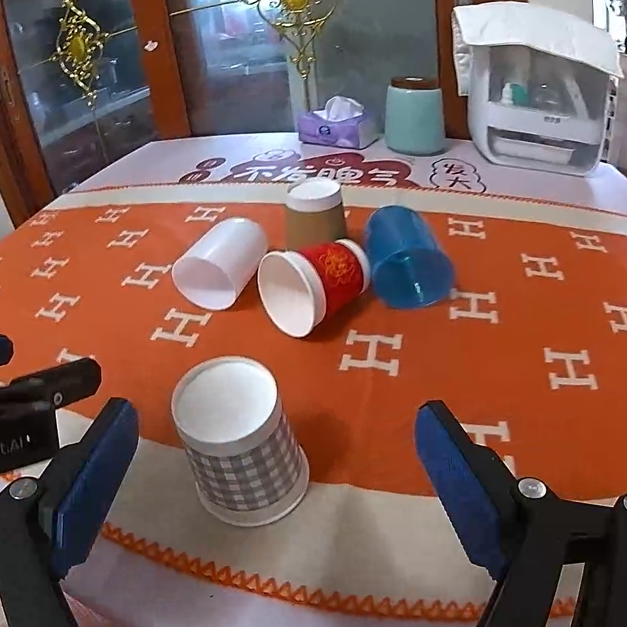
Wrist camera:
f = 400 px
1. From the camera's view, the teal canister is on which side of the red cup at (314, 291): right or left?
Right.
2. Pulling the white cup at (219, 271) toward the side edge of the photo it's closest to: left or right?
Left.
3. In the camera's view, which way would the teal canister need to slide to line up with the white cup at (219, 271): left or right?
Left.
4. If the two were slid sideways, each keeping its distance from the camera, until they overlapped in the picture, which of the brown cup at (314, 222) or the teal canister would be on top?
The brown cup.
5. Suppose both were swapped for identical balls at the same spots. Which ball would appear tinier, the red cup at (314, 291) or the teal canister?
The teal canister.
6. If a curtain were drawn across the photo starting from the right edge, would the blue cup at (409, 265) be hidden before the centre is?
Yes.
